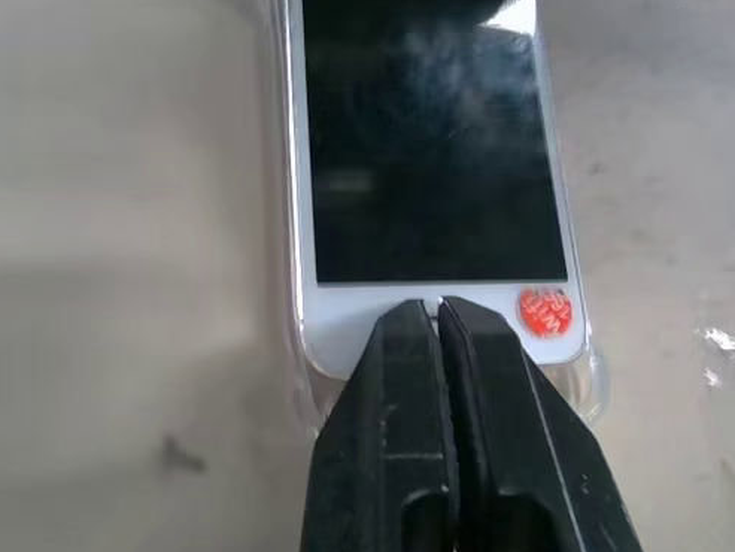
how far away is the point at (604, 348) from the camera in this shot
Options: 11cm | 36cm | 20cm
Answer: 11cm
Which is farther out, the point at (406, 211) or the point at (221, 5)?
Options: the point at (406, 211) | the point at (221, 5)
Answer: the point at (221, 5)
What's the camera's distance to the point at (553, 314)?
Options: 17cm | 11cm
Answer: 11cm
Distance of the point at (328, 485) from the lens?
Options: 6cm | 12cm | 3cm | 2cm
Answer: 6cm
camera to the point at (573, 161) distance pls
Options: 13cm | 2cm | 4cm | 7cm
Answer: 13cm
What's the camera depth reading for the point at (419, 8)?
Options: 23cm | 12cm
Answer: 12cm
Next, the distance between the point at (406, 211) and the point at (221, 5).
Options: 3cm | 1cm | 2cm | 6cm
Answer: 6cm
